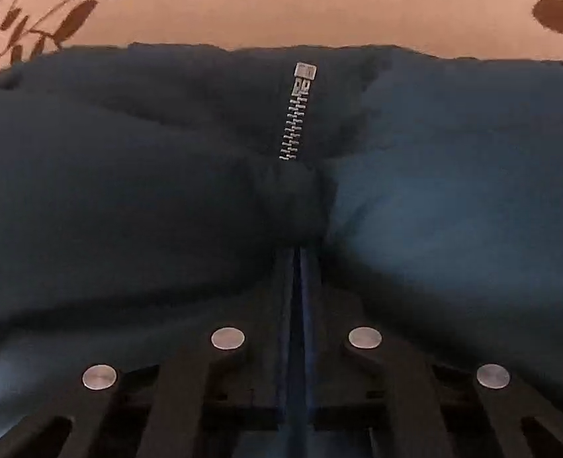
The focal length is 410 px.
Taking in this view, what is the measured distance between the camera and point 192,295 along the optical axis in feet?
0.33

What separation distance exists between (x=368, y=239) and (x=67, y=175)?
80 mm

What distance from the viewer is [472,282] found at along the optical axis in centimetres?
8.3

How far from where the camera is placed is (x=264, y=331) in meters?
0.09

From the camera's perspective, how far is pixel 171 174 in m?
0.10

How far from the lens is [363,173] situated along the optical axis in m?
0.10

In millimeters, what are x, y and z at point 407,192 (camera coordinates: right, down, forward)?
(29, -8, 92)

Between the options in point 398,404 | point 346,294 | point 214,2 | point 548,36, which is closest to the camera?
point 398,404

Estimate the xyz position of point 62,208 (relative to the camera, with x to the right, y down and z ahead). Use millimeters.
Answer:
(-59, -4, 99)

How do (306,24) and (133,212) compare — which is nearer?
(133,212)

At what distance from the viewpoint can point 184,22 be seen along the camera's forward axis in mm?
174

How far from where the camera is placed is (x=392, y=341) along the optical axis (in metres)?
0.08

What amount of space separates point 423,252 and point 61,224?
9.2 cm

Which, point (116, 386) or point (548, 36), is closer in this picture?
point (116, 386)

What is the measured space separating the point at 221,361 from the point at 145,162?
0.173 feet

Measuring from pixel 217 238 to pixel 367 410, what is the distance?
0.186 feet

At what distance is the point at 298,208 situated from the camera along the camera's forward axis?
0.11m

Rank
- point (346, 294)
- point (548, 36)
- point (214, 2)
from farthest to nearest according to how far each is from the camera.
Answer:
point (214, 2), point (548, 36), point (346, 294)

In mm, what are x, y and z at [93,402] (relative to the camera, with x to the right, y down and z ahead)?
(-34, 33, 65)

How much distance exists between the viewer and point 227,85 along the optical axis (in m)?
0.12

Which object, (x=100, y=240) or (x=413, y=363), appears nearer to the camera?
(x=413, y=363)

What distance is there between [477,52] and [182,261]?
0.14 m
